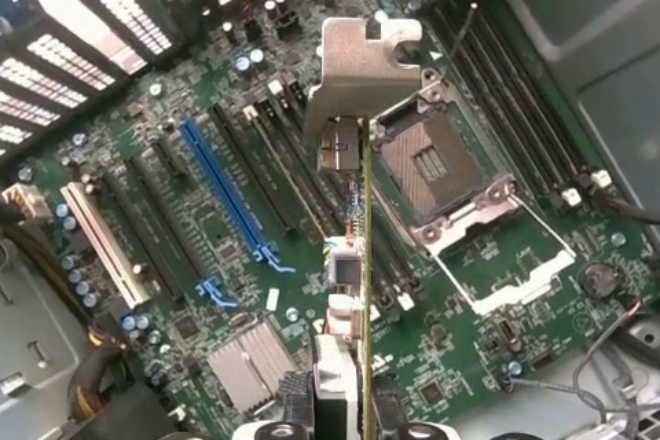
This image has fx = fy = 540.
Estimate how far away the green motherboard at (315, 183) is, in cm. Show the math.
Physical size ≈ 28.8 cm
Edge pixels: (215, 22), (459, 415)
Apparent size = √((459 - 215)² + (415 - 22)²) = 463 px
Depth = focal length × physical size / apparent size = 540 × 28.8 / 463 = 33.6 cm
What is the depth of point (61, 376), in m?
0.294
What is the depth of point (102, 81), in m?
0.320
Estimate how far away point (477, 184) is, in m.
0.330
